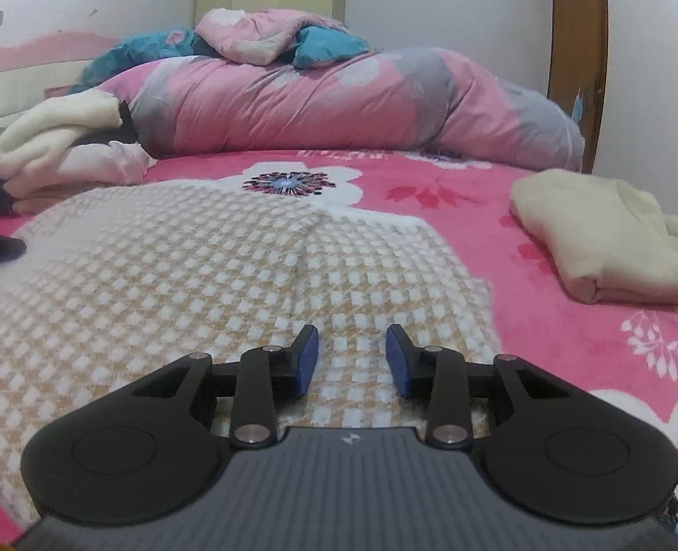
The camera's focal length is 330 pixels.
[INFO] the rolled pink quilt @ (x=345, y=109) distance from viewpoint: 62.6 centimeters
